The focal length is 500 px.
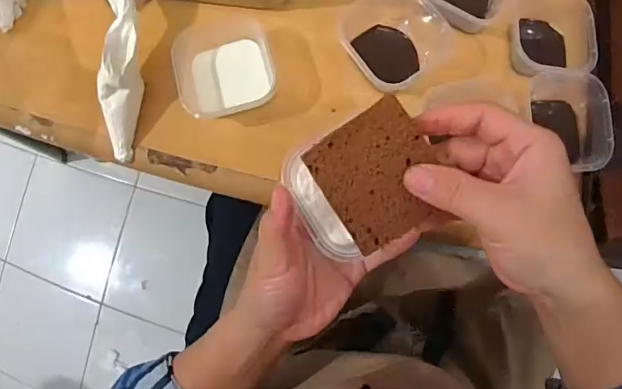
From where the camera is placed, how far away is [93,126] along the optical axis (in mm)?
395

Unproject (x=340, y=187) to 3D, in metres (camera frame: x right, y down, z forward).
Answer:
(0.015, -0.003, 0.254)

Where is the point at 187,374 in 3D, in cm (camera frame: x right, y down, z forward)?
(-8.7, 13.7, 34.6)

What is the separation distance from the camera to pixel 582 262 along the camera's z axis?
22.3cm

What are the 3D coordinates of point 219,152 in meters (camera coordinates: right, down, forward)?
(-0.074, -0.033, 0.396)

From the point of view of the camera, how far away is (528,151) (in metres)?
0.229

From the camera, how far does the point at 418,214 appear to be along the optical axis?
0.820 feet

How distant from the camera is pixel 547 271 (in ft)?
0.731

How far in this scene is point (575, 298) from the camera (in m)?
0.227

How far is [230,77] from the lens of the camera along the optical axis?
39.5 centimetres

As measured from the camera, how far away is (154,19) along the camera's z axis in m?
0.405

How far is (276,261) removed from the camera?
290mm
